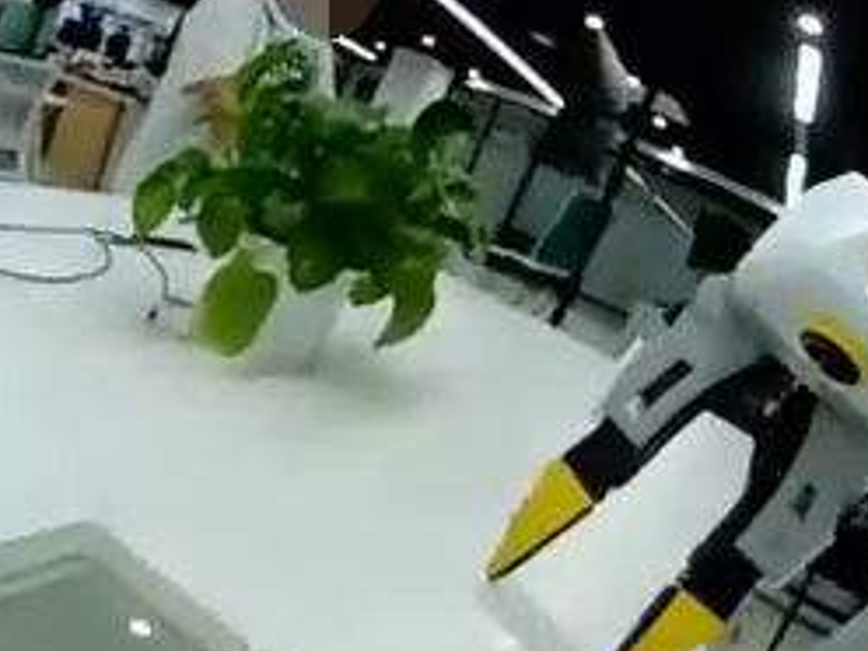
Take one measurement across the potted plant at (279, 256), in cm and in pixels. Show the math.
Actual size ~ 27.2 cm
Edge pixels: (204, 340), (397, 128)
Apparent size = sqrt((397 - 204)**2 + (340 - 128)**2) = 287 px
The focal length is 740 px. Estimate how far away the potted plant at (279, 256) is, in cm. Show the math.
Distance from the camera = focal length * actual size / apparent size = 740 * 27.2 / 287 = 70.1 cm
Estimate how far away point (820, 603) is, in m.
2.635
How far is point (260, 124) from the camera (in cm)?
66.4
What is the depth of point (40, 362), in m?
0.532
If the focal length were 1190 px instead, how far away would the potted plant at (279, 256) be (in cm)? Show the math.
Distance from the camera = focal length * actual size / apparent size = 1190 * 27.2 / 287 = 112.8 cm
